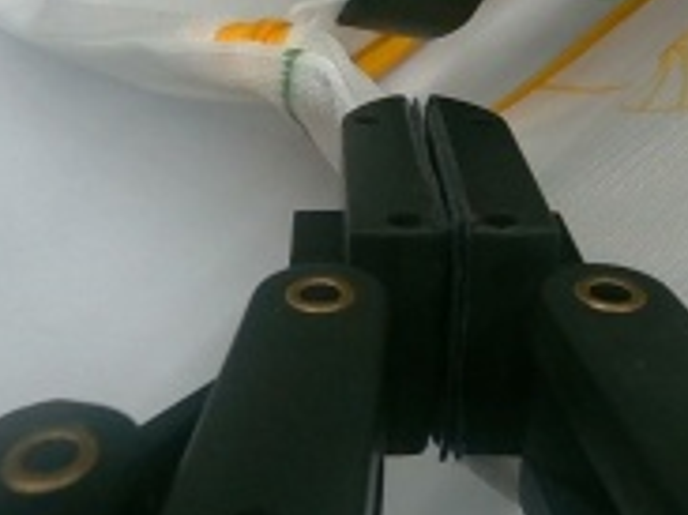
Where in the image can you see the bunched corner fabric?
(310, 80)

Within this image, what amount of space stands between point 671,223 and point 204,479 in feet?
0.41

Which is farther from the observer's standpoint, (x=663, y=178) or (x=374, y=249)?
(x=663, y=178)

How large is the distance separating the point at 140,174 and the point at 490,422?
0.377 feet

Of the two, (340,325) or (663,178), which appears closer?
(340,325)

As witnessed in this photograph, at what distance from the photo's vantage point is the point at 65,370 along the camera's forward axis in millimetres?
152

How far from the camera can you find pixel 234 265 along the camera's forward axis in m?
0.16

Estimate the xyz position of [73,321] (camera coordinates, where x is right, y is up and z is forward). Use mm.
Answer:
(-51, -12, 157)

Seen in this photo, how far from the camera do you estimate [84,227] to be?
166 mm

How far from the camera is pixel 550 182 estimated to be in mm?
158

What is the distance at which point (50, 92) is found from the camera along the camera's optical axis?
0.600 ft

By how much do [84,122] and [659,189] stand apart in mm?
121

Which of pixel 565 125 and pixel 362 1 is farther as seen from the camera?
pixel 565 125

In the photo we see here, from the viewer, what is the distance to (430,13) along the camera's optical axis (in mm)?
140

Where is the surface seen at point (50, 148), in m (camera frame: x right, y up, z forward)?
(-0.063, 0.024, 0.176)

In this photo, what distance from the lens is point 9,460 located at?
0.06m

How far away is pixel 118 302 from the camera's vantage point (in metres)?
0.16

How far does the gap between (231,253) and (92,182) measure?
3.6cm
